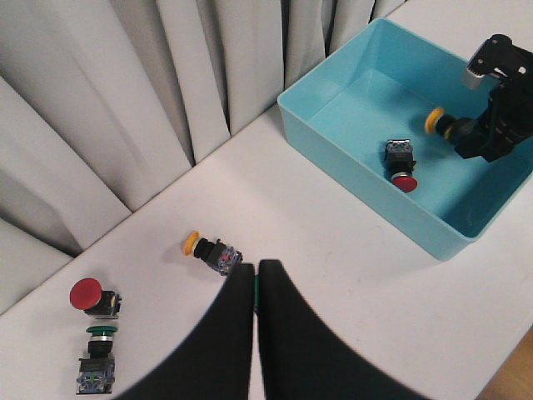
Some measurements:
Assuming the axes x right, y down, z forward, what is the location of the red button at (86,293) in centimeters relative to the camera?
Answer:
(-21.7, 13.5, 49.6)
